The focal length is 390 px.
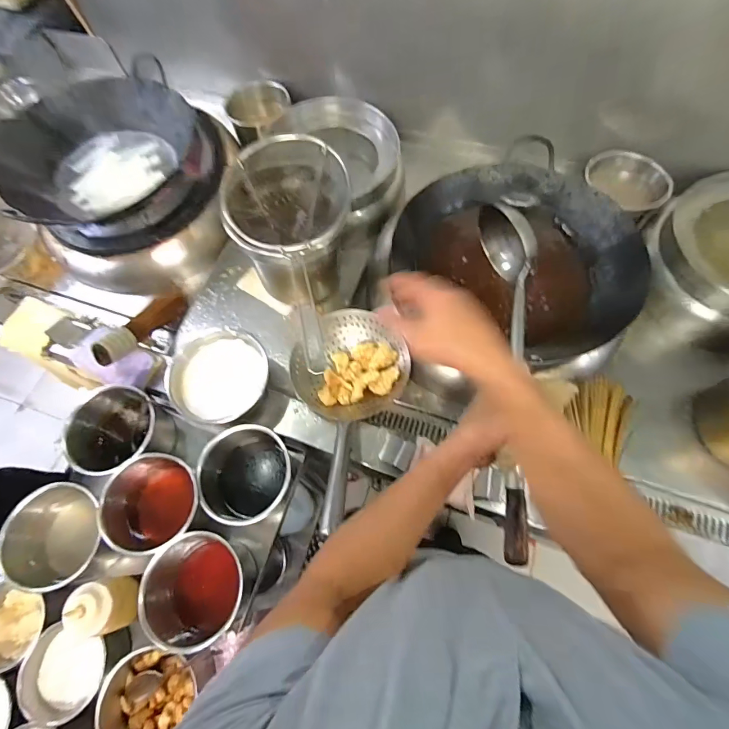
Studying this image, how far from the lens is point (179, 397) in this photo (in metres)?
0.713

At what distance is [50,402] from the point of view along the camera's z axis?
158.9 centimetres

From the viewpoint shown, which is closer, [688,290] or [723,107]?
[688,290]

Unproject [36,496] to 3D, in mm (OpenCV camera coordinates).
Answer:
(-527, 212, 615)

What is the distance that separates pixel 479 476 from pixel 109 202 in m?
0.990

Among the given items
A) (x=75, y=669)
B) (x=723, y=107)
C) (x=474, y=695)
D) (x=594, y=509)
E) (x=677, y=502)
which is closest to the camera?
(x=474, y=695)

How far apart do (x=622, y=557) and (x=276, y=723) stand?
0.291m

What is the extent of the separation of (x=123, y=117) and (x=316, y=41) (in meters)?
0.495

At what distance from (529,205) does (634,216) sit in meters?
0.297

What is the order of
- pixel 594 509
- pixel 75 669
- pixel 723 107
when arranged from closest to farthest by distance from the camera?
pixel 594 509, pixel 75 669, pixel 723 107

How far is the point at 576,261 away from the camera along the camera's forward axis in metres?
0.748

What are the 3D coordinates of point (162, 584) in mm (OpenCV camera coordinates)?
(-327, 355, 623)

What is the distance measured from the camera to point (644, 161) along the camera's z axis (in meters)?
0.838

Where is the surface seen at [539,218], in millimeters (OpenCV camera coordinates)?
(345, -289, 779)

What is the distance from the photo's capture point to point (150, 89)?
2.923 ft

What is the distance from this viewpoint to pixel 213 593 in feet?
2.149

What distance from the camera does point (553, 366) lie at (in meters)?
0.739

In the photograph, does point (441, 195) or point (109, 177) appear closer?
point (441, 195)

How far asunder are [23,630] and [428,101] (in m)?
1.304

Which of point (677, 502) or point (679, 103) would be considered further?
point (679, 103)

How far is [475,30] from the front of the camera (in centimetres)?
81.4

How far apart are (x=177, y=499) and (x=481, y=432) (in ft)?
1.759

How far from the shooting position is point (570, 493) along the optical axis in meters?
0.359
